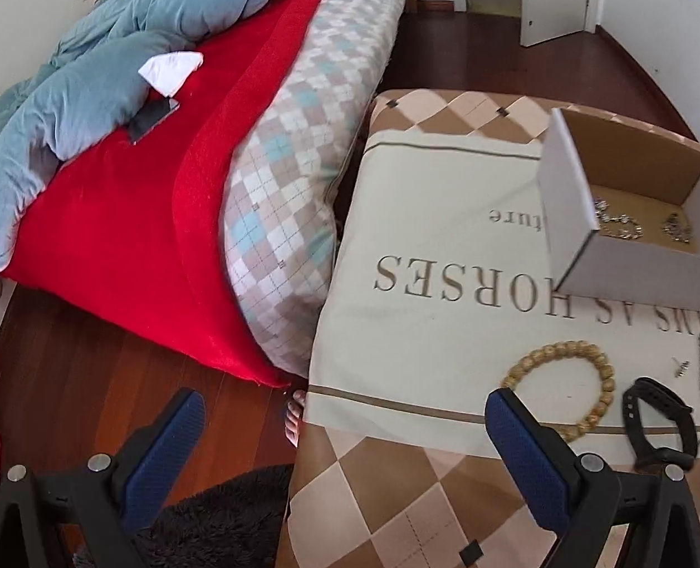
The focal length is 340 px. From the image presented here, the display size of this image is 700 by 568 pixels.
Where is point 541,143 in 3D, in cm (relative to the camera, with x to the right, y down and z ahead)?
(18.6, -13.7, 27.4)

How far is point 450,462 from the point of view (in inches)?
6.72

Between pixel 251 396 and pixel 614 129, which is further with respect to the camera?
pixel 251 396

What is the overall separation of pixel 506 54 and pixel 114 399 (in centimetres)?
197.3

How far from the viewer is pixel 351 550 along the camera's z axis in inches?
6.05

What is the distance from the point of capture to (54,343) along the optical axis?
856 millimetres

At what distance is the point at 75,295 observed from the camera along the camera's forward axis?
0.492m

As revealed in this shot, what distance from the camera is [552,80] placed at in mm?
1045

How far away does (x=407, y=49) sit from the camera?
129.5cm

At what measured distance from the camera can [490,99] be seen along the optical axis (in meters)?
0.317

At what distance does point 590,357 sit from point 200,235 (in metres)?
0.310

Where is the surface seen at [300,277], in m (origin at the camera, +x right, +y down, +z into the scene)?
(-0.043, -0.005, 0.301)

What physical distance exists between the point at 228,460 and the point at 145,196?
57.5 centimetres

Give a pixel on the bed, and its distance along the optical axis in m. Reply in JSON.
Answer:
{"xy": [174, 191], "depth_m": 0.263}

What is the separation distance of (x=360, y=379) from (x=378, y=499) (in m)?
0.075

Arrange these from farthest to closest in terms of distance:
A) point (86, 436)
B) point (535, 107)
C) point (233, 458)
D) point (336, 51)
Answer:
point (86, 436), point (233, 458), point (336, 51), point (535, 107)

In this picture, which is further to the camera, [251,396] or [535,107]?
[251,396]

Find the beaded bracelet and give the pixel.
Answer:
(561,391)

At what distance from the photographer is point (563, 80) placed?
1038 mm
